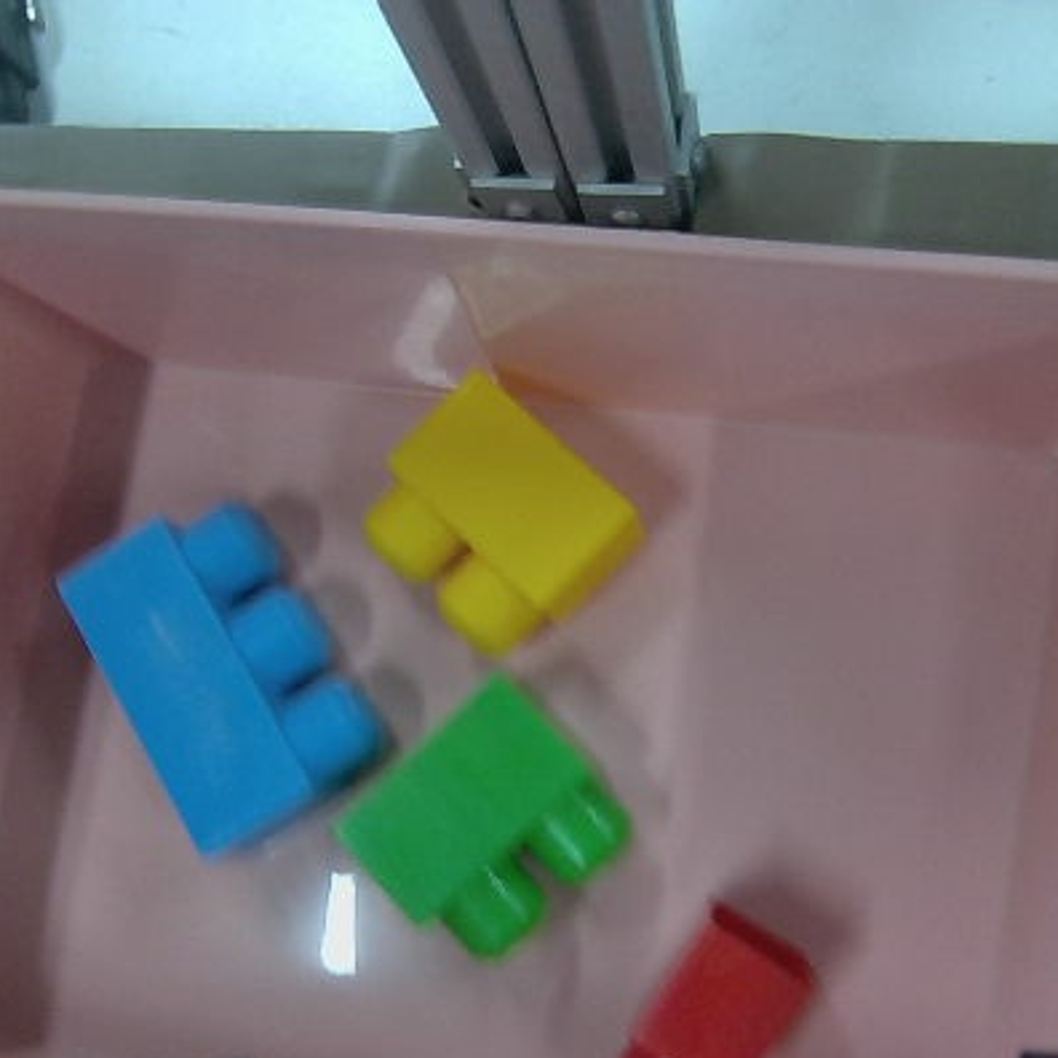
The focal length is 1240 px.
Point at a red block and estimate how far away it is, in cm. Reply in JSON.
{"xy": [736, 995], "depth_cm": 32.0}
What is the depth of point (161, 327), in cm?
36.5
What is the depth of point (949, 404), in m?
0.319
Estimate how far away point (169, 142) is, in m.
0.406
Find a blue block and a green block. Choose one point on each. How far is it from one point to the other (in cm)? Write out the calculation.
Blue block: pixel (215, 655), depth ≈ 34.3 cm
Green block: pixel (498, 786), depth ≈ 32.6 cm
Offset in the image plane ≈ 8.6 cm
Depth offset = 34.3 - 32.6 = 1.7 cm
Distance = √(offset in the image plane² + depth offset²) = √(8.6² + 1.7²) = 8.8 cm
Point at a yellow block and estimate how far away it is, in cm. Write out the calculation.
Position in the image: (492, 495)
Edges: (408, 435), (581, 602)
Span in pixels = √((581 - 408)² + (602 - 435)²) = 240 px
Real span ≈ 6.6 cm
Distance from the camera = focal length × real span / span in pixels = 1240 × 6.6 / 240 = 34.1 cm
